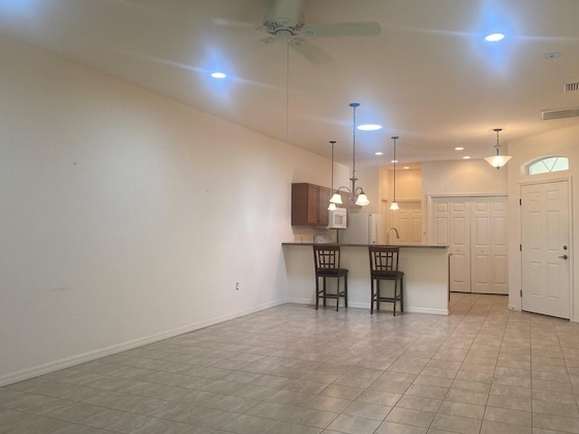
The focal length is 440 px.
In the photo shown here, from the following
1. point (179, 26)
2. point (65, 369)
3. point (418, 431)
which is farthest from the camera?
point (65, 369)

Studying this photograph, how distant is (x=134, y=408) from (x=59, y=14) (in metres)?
2.77

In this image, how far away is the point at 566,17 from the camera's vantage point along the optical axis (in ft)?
9.80

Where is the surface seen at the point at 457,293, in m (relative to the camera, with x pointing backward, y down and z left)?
(-8.74, 1.54, -3.35)

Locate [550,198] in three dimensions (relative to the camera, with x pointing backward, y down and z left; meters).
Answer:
(-6.36, -0.26, -3.80)

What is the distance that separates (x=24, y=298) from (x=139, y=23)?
92.0 inches

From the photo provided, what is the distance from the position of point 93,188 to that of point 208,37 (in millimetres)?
1804

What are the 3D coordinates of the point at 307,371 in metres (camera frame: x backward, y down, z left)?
(-3.78, 1.33, -0.16)

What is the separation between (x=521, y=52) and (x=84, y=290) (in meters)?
4.30

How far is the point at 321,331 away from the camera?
5.32 meters

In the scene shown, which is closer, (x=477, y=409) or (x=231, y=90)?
(x=477, y=409)

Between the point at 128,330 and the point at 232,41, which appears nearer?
the point at 232,41

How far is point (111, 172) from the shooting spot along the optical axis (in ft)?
14.2

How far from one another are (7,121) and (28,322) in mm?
1618

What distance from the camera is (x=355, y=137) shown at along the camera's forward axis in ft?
23.0

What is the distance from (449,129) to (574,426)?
4.41 metres

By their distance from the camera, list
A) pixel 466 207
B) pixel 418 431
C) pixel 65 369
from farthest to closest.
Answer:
pixel 466 207 > pixel 65 369 > pixel 418 431

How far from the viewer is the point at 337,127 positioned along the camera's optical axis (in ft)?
20.7

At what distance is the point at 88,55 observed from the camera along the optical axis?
12.4 ft

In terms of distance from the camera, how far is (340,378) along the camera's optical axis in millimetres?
3597

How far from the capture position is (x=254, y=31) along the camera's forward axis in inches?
130

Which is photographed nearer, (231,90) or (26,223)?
(26,223)

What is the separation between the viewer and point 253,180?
21.7 feet
